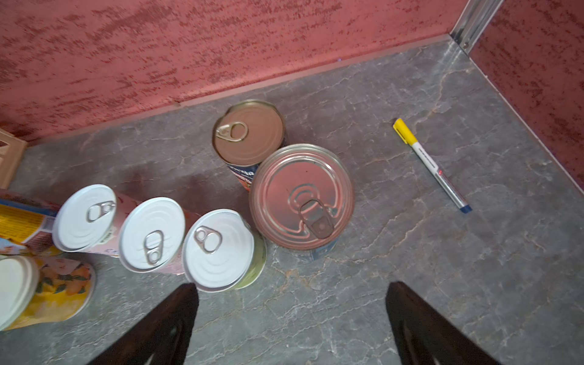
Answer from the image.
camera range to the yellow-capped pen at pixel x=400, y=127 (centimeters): 29.5
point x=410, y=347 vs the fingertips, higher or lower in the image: lower
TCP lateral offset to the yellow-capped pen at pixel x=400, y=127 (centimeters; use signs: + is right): 15.9
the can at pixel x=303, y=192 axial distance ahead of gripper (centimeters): 8.5
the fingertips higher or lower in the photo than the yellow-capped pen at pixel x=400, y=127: lower
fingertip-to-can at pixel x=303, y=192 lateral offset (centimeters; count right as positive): 1.1
